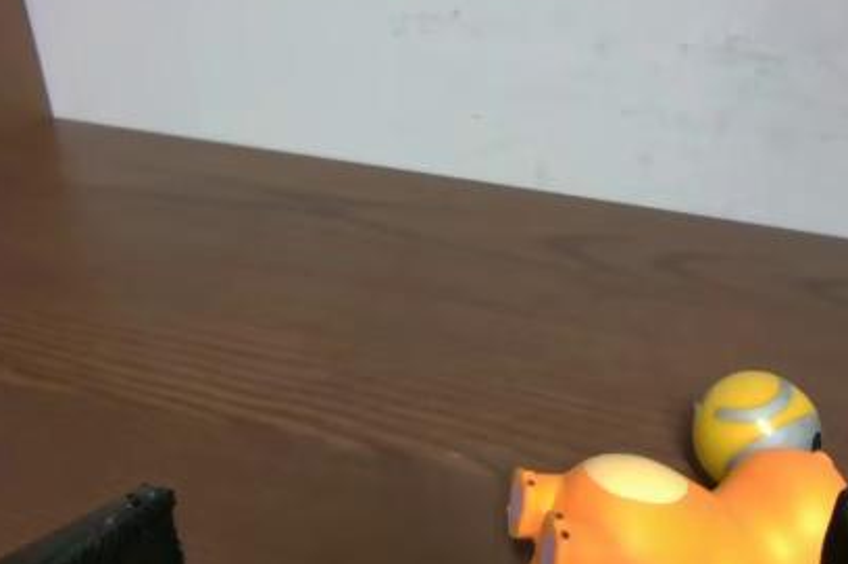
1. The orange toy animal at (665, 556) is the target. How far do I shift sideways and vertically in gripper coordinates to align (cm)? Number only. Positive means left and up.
(-5.7, -10.4)
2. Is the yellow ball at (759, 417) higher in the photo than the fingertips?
yes
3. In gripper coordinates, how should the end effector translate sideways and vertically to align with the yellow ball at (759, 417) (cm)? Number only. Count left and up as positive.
(-11.9, -11.2)
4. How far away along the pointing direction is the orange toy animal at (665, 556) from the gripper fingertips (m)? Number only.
0.088
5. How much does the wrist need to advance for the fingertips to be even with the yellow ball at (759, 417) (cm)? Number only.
17.3
